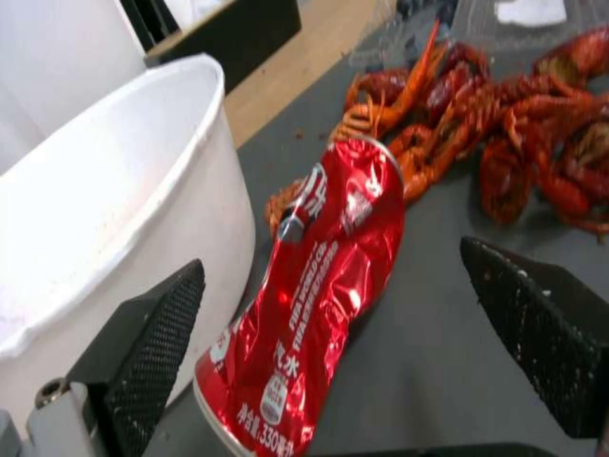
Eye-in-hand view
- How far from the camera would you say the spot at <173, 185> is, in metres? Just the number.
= 0.14
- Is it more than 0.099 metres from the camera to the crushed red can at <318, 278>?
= yes
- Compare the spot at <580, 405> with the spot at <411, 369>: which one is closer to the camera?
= spot at <580, 405>
